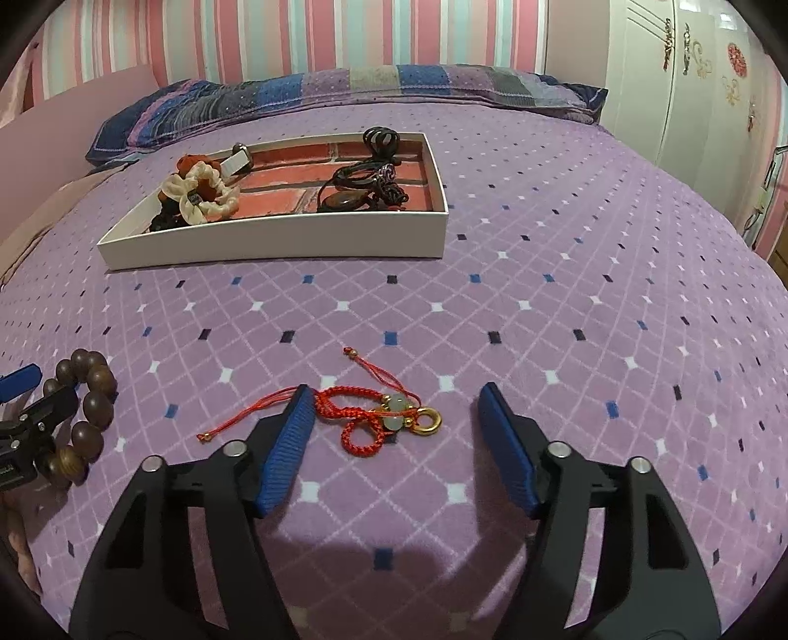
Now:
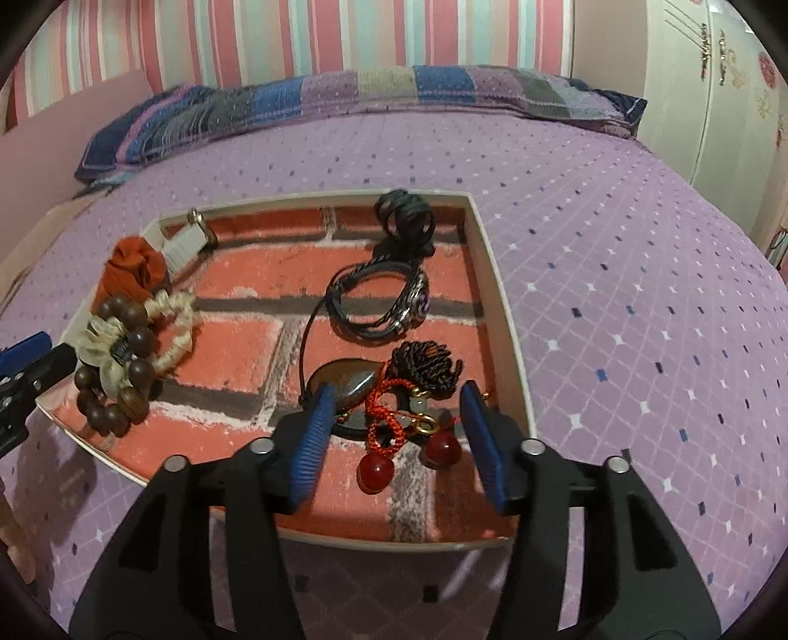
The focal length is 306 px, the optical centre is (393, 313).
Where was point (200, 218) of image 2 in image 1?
[245, 148]
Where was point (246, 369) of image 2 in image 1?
[282, 207]
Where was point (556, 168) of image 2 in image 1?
[504, 133]
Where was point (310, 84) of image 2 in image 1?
[309, 79]
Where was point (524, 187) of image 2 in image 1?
[472, 140]
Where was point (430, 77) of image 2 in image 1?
[411, 74]
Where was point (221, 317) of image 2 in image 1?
[262, 193]
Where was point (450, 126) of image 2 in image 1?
[425, 111]
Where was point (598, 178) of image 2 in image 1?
[539, 140]
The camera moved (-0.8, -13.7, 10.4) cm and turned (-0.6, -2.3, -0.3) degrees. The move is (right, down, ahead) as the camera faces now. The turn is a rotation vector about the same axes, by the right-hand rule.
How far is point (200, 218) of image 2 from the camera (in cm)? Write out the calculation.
Match in image 1: (245, 148)
Lens distortion: too large to triangulate
Estimated depth ≈ 22.4 cm
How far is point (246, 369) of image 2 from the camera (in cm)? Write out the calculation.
Match in image 1: (282, 207)
Lens distortion: too large to triangulate
Estimated depth ≈ 16.1 cm
